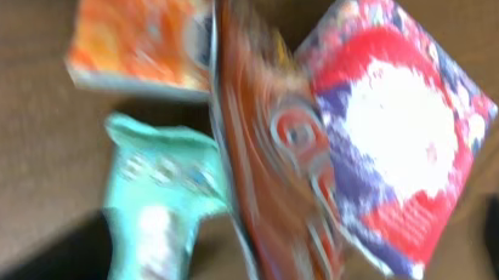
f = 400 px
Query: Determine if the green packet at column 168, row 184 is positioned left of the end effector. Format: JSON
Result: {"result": true}
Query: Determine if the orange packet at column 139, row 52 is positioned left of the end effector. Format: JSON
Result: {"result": true}
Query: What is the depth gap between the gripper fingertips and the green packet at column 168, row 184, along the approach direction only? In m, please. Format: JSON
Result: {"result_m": 0.075}
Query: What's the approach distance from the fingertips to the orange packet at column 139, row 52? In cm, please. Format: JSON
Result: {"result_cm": 10.6}
